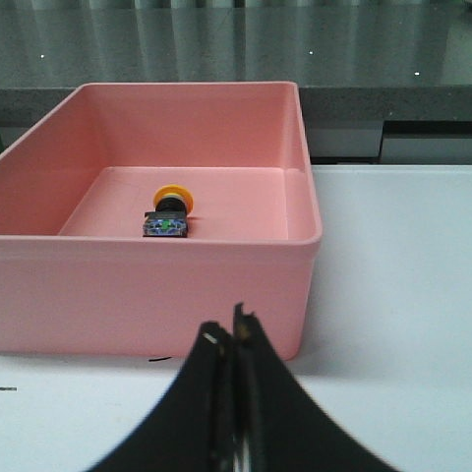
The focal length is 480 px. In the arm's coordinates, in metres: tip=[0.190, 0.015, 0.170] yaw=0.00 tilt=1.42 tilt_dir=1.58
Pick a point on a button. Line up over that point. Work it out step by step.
Button: at (168, 213)
Where the gripper would land: below the image
Offset right in the image: about -0.060 m
Offset up in the image: about 0.291 m
Image right, in the arm's axes = (cos(yaw), sin(yaw)) = (cos(0.00), sin(0.00)) = (1.000, 0.000)
Image up, in the arm's axes = (-sin(yaw), cos(yaw)) = (0.000, 1.000)
Move = offset right * image right + offset up * image up = -0.060 * (1.000, 0.000) + 0.291 * (0.000, 1.000) = (-0.060, 0.291) m
Goal = tip + move = (0.190, 0.015) + (-0.060, 0.291) = (0.130, 0.306) m
Distance to move = sqrt((-0.060)^2 + 0.291^2) = 0.297 m
Lined up to begin with (within 0.02 m)? 0.297 >= 0.02, so no
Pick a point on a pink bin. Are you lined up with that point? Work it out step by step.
Pink bin: at (128, 284)
Where the gripper would land: below the image
Offset right in the image: about -0.066 m
Offset up in the image: about 0.147 m
Image right, in the arm's axes = (cos(yaw), sin(yaw)) = (cos(0.00), sin(0.00)) = (1.000, 0.000)
Image up, in the arm's axes = (-sin(yaw), cos(yaw)) = (0.000, 1.000)
Move = offset right * image right + offset up * image up = -0.066 * (1.000, 0.000) + 0.147 * (0.000, 1.000) = (-0.066, 0.147) m
Goal = tip + move = (0.190, 0.015) + (-0.066, 0.147) = (0.124, 0.162) m
Distance to move = sqrt((-0.066)^2 + 0.147^2) = 0.161 m
Lined up (within 0.02 m)? 0.161 >= 0.02, so no
